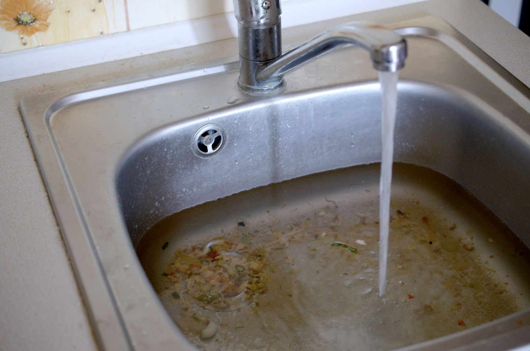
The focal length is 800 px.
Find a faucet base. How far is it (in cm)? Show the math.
Location: (251, 77)
Edges: (239, 68), (278, 88)
Size in the image = sqrt((278 - 239)^2 + (88 - 68)^2) = 44 px
True size: about 5.4 cm
Depth = focal length * true size / size in the image = 800 * 5.4 / 44 = 98.2 cm
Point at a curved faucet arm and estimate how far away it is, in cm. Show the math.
Location: (336, 39)
Edges: (257, 70), (404, 39)
Size in the image = sqrt((404 - 257)^2 + (70 - 39)^2) = 150 px
True size: about 14.9 cm
Depth = focal length * true size / size in the image = 800 * 14.9 / 150 = 79.5 cm
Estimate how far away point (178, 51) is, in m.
1.08
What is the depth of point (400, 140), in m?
1.07
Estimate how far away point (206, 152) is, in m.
0.99
